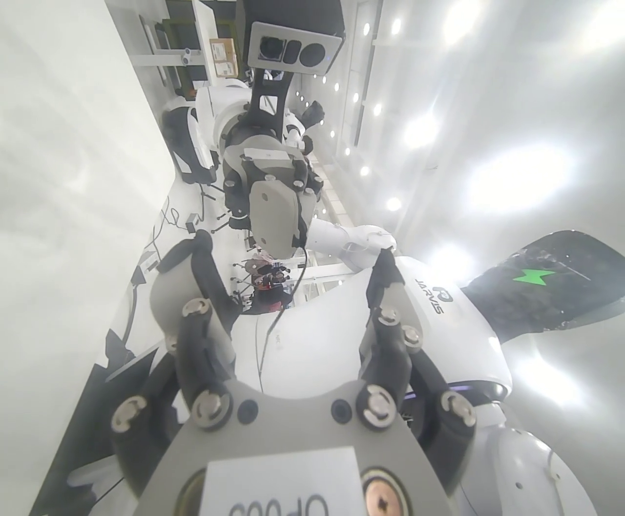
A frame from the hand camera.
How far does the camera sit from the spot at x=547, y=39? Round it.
91 in

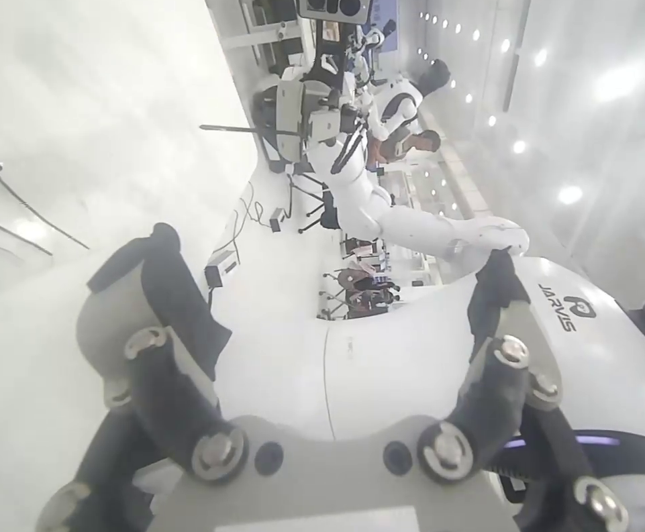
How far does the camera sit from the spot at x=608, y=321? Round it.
13 in

